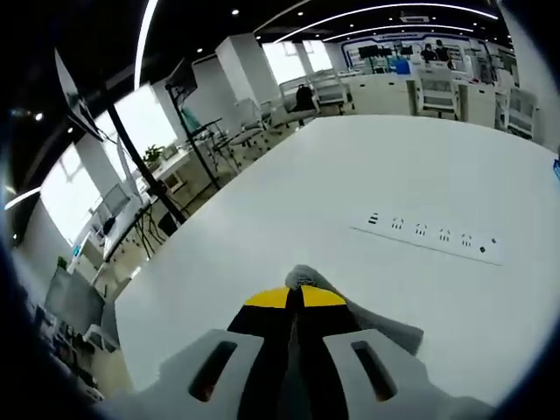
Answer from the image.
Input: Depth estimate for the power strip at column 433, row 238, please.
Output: About 21.3 centimeters.
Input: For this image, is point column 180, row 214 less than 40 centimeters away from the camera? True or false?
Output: False.
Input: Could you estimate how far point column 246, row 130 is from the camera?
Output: About 291.5 centimeters.
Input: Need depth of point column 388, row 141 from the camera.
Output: About 47.2 centimeters.
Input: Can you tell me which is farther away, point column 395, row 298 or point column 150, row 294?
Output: Point column 150, row 294.
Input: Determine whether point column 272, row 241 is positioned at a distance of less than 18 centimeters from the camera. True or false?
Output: False.
